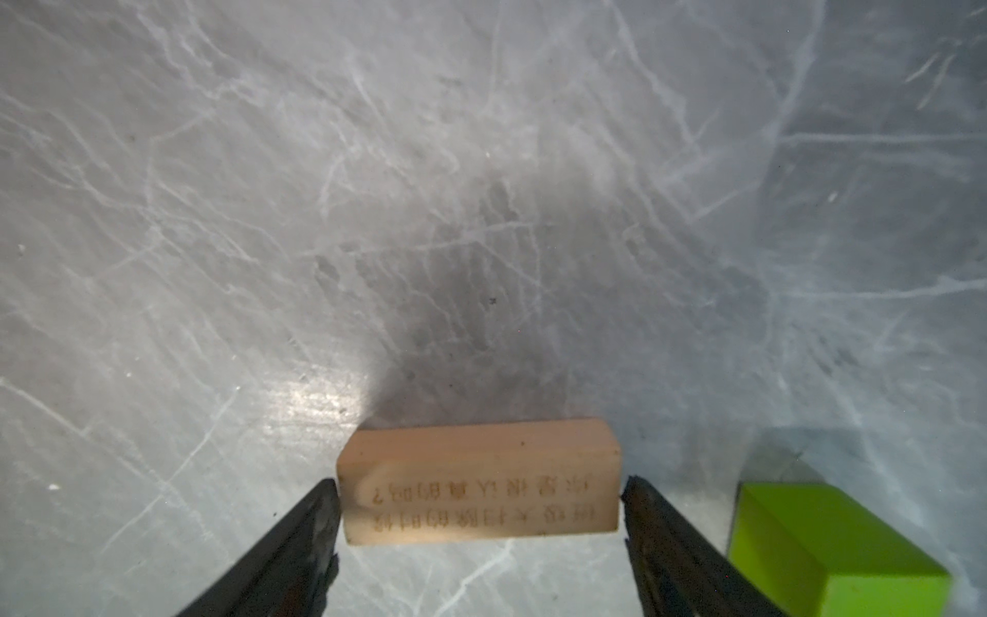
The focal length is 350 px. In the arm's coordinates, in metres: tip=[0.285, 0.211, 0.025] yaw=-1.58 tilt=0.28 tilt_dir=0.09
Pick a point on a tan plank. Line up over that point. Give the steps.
Tan plank: pixel (481, 469)
Where the gripper would land: (478, 497)
Error right in the image ≈ 0.001 m
Error up in the image ≈ 0.009 m
Image right, in the arm's axes = (cos(yaw), sin(yaw)) = (cos(-1.58), sin(-1.58)) = (-0.009, -1.000)
Image up, in the arm's axes = (-sin(yaw), cos(yaw)) = (1.000, -0.009)
Move = error right * image right + error up * image up = 0.001 * (-0.009, -1.000) + 0.009 * (1.000, -0.009) = (0.009, -0.001) m
Target = tip + move = (0.285, 0.211) + (0.009, -0.001) = (0.294, 0.210) m
Distance to move = sqrt(0.009^2 + (-0.001)^2) = 0.009 m
Lined up to begin with (within 0.02 m)? 0.009 < 0.02, so yes
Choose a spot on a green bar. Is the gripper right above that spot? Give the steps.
Green bar: pixel (833, 550)
Where the gripper would land: (478, 497)
Error right in the image ≈ 0.089 m
Error up in the image ≈ -0.007 m
Image right, in the arm's axes = (cos(yaw), sin(yaw)) = (cos(-1.58), sin(-1.58)) = (-0.009, -1.000)
Image up, in the arm's axes = (-sin(yaw), cos(yaw)) = (1.000, -0.009)
Move = error right * image right + error up * image up = 0.089 * (-0.009, -1.000) + (-0.007) * (1.000, -0.009) = (-0.008, -0.089) m
Target = tip + move = (0.285, 0.211) + (-0.008, -0.089) = (0.277, 0.122) m
Distance to move = sqrt((-0.008)^2 + (-0.089)^2) = 0.089 m
Lined up (within 0.02 m)? 0.089 >= 0.02, so no
